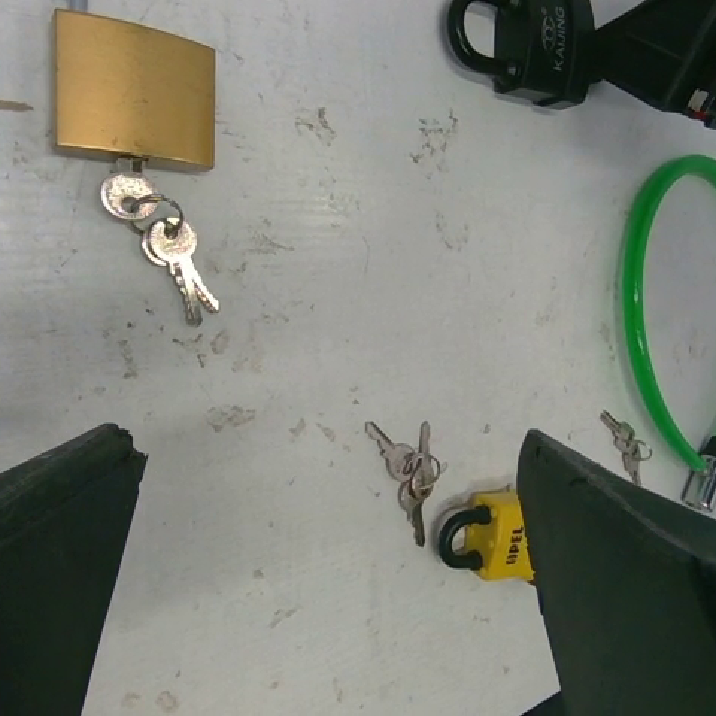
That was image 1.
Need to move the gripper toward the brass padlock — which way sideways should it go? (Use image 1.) left
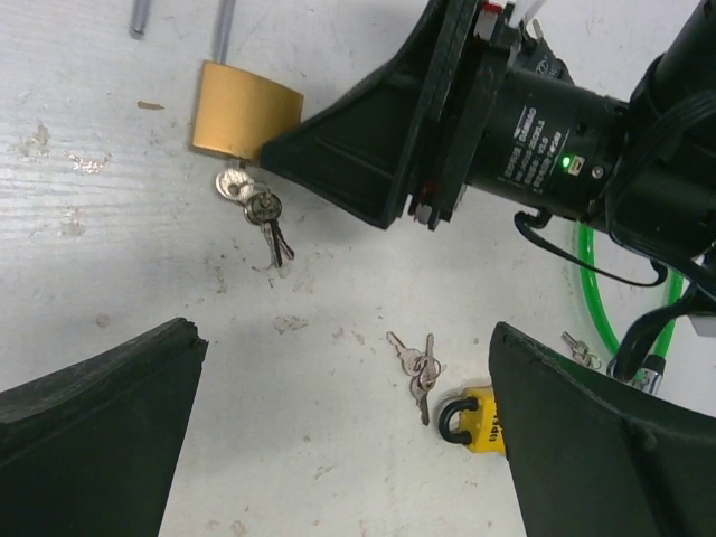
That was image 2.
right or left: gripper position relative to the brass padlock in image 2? right
